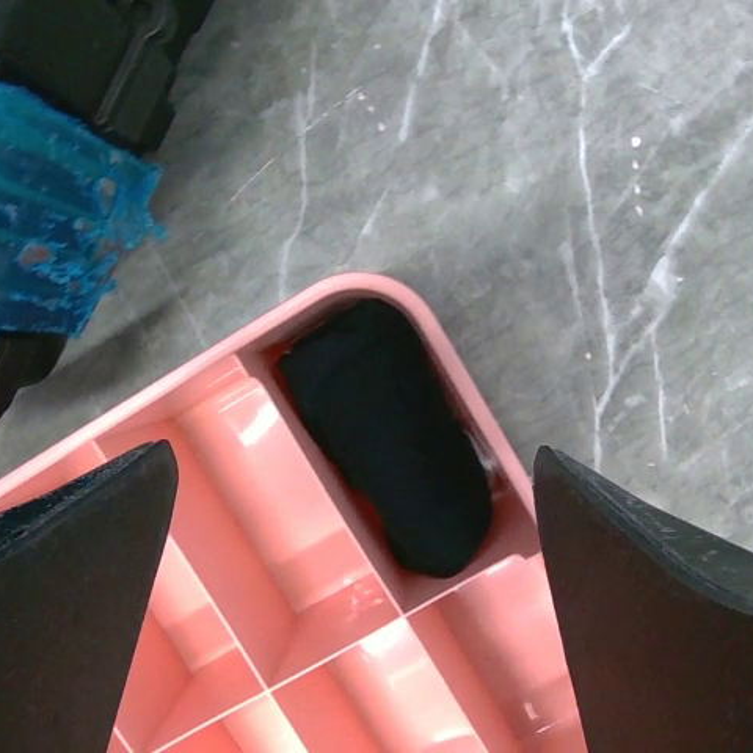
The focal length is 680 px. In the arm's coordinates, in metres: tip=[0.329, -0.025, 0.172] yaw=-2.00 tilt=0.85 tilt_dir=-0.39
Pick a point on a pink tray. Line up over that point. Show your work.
Pink tray: pixel (314, 650)
Where the gripper would land: (375, 417)
Error right in the picture ≈ -0.023 m
Error up in the picture ≈ -0.094 m
Picture right, in the arm's axes = (cos(yaw), sin(yaw)) = (cos(-2.00), sin(-2.00)) = (-0.416, -0.909)
Picture up, in the arm's axes = (-sin(yaw), cos(yaw)) = (0.909, -0.416)
Move = error right × picture right + error up × picture up = -0.023 × (-0.416, -0.909) + (-0.094) × (0.909, -0.416) = (-0.076, 0.060) m
Goal = tip + move = (0.329, -0.025) + (-0.076, 0.060) = (0.253, 0.035) m
Length of the move = √((-0.076)² + 0.060²) = 0.097 m
Lined up already (within 0.02 m)? 0.097 ≥ 0.02, so no
